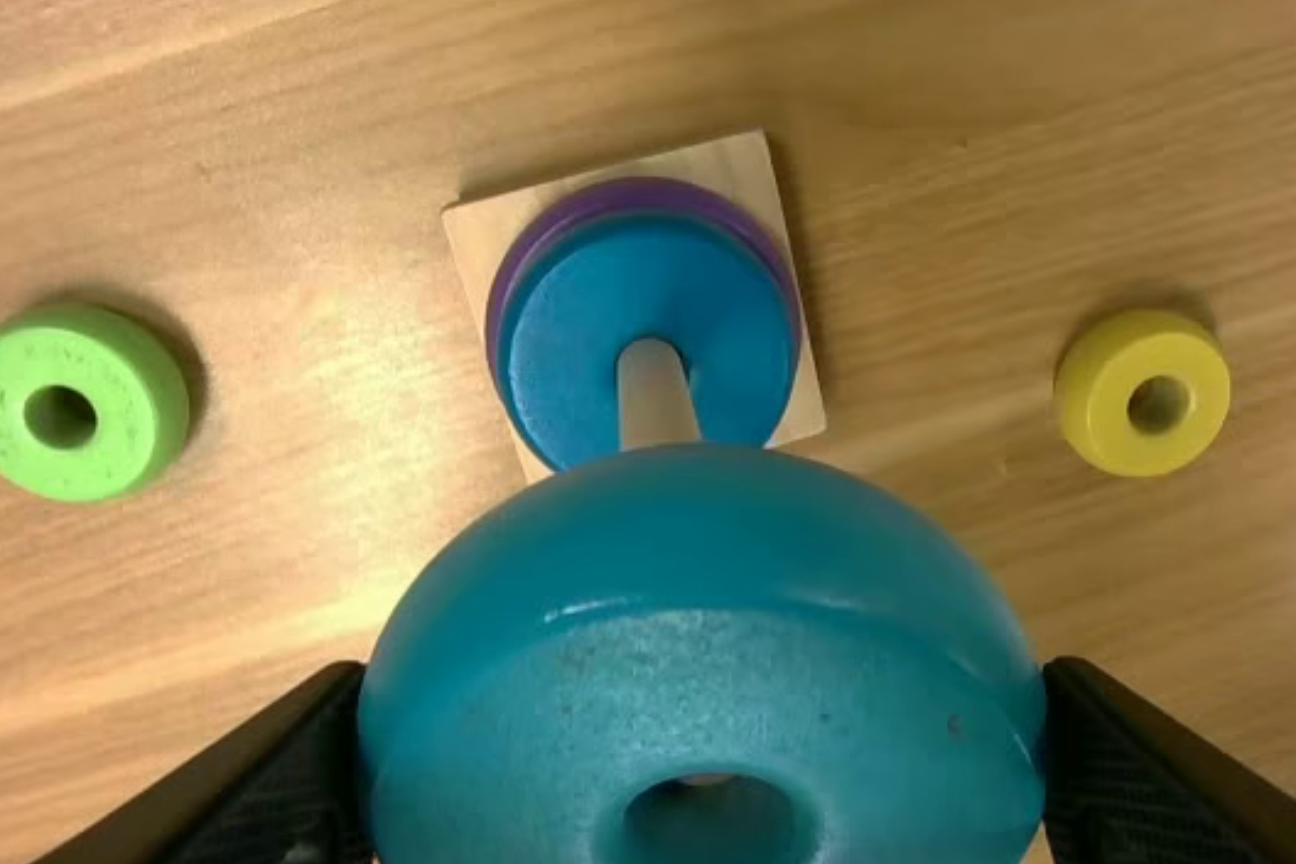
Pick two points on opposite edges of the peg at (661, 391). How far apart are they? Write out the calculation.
Real size ≈ 1.4 cm
Edges: (617, 397), (687, 388)
Size in the image = √((687 − 617)² + (397 − 388)²) = 71 px
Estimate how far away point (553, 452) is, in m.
0.218
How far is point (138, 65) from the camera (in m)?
0.238
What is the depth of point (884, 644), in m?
0.073
